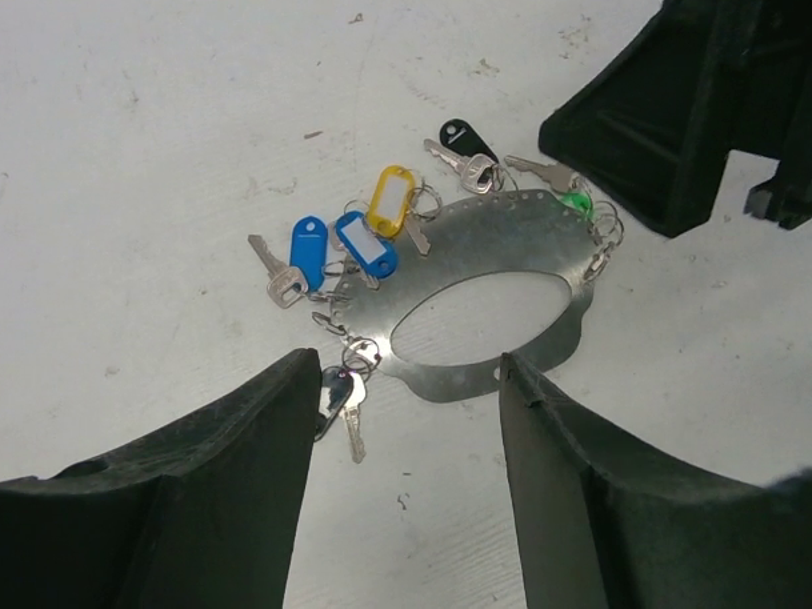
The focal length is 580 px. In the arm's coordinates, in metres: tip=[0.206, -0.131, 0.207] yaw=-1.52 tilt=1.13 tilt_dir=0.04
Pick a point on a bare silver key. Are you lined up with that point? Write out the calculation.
Bare silver key: pixel (287, 285)
Going straight down, the gripper lands at: (416, 405)
Offset right in the picture ≈ -0.080 m
Offset up in the picture ≈ 0.072 m
Picture right, in the arm's axes = (cos(yaw), sin(yaw)) = (cos(-1.52), sin(-1.52)) = (0.051, -0.999)
Picture up, in the arm's axes = (-sin(yaw), cos(yaw)) = (0.999, 0.051)
Move = offset right × picture right + offset up × picture up = -0.080 × (0.051, -0.999) + 0.072 × (0.999, 0.051) = (0.068, 0.084) m
Target = tip + move = (0.206, -0.131) + (0.068, 0.084) = (0.274, -0.047) m
Distance to move = √(0.068² + 0.084²) = 0.108 m
Lined up (within 0.02 m)? 0.108 ≥ 0.02, so no
